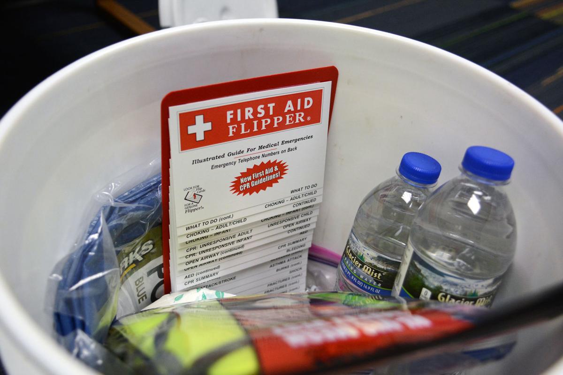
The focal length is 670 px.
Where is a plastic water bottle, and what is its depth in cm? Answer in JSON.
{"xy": [462, 235], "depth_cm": 45.7}
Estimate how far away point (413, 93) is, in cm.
48.3
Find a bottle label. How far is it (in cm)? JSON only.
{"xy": [441, 283], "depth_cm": 41.6}
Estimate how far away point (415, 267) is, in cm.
43.1
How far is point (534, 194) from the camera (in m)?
0.427
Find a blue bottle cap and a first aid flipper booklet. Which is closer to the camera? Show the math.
Blue bottle cap: at (488, 163), depth ≈ 39.7 cm
First aid flipper booklet: at (242, 149), depth ≈ 46.3 cm
Compare the depths: 39.7 < 46.3
Closer to the camera: blue bottle cap
